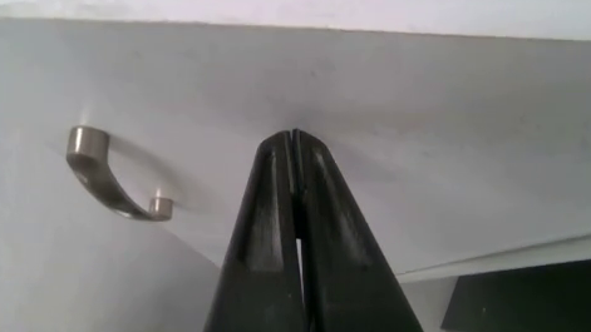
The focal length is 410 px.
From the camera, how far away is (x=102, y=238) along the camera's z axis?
0.875 m

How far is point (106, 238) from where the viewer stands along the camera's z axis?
875 millimetres

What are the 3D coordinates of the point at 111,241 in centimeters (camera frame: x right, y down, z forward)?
(-40.8, 16.7, 87.4)

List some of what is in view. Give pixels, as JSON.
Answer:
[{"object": "metal handle", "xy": [111, 182]}]

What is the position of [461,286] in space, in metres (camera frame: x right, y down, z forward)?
(0.341, 0.250, 0.874)

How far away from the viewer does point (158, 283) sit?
0.855 metres

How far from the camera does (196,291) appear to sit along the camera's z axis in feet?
2.806

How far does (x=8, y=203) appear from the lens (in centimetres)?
88.6

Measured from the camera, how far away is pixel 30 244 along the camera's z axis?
86.3 centimetres

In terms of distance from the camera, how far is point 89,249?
86.7cm

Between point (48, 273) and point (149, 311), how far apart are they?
0.797ft

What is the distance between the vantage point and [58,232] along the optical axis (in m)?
0.874
